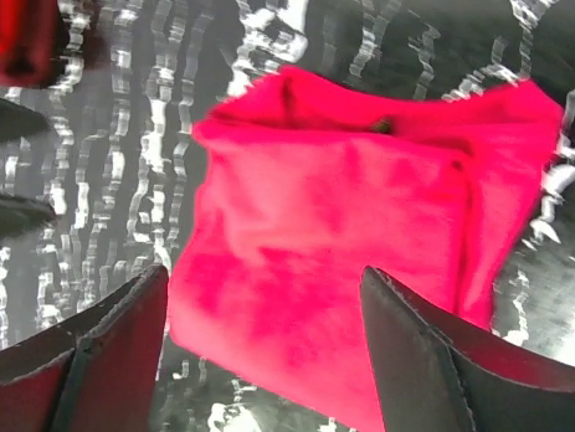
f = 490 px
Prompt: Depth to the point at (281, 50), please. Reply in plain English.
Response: I'd estimate 34.0 cm.

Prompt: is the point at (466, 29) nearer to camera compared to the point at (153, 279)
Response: no

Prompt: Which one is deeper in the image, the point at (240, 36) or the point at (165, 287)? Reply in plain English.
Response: The point at (240, 36) is further away.

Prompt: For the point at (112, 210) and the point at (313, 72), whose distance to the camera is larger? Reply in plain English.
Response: The point at (112, 210).

